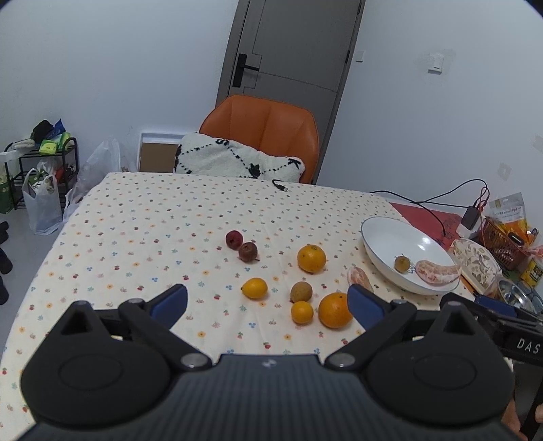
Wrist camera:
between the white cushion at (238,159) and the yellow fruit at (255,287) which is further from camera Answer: white cushion
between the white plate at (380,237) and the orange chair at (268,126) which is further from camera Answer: orange chair
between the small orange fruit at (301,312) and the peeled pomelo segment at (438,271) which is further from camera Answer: peeled pomelo segment
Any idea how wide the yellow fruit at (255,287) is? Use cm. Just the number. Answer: 2.7
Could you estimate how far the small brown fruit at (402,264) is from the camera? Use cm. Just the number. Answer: 37.6
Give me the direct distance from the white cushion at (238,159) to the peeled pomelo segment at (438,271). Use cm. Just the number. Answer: 74.5
